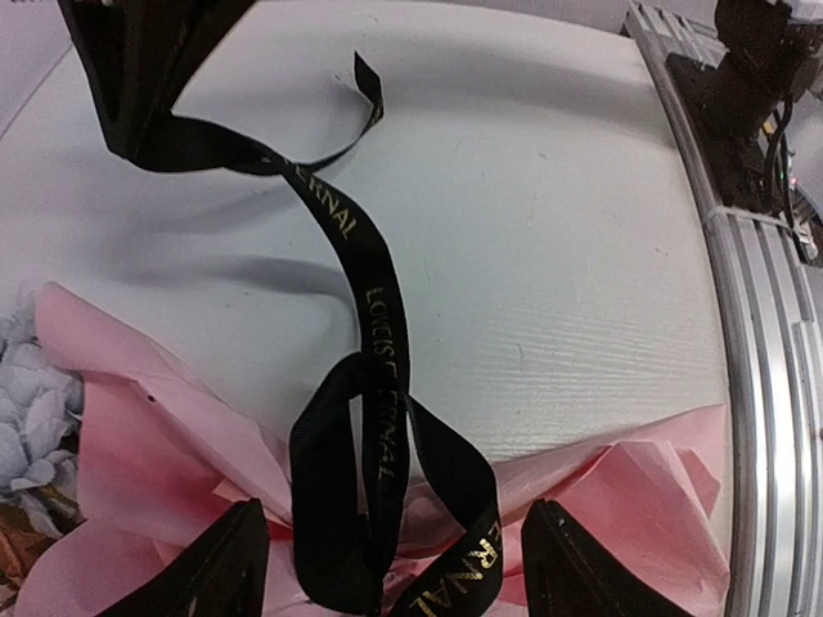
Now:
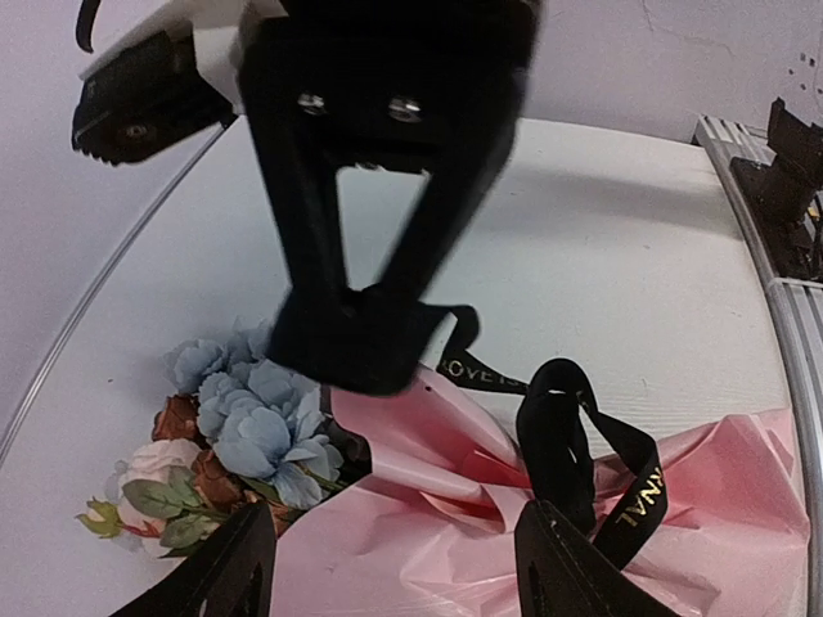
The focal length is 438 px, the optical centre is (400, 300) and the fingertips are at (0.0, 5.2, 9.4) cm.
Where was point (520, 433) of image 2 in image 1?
[293, 457]
